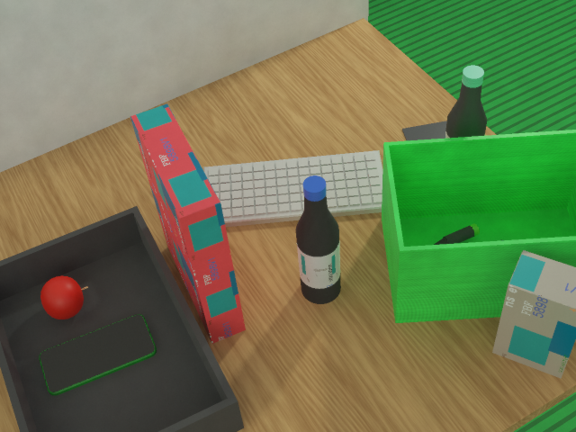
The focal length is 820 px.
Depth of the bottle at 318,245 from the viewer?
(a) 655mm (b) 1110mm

b

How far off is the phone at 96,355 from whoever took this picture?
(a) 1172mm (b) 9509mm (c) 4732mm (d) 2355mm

a

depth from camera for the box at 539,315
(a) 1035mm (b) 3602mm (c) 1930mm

a

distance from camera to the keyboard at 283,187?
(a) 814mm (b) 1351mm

b

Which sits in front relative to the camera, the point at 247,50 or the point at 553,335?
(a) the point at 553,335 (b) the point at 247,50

a

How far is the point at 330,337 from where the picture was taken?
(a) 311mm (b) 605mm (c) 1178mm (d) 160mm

c

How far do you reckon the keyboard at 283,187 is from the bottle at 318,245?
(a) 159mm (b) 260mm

b

